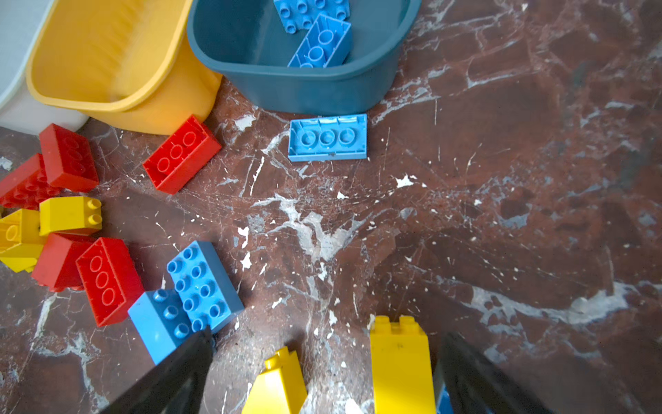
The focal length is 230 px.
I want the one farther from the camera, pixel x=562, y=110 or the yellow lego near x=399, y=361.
Pixel x=562, y=110

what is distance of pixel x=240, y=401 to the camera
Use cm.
18 centimetres

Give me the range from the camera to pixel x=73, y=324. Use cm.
22 centimetres

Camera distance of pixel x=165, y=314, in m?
0.17 metres

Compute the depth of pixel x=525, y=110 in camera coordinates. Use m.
0.17 metres

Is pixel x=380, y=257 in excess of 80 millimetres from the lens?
Yes

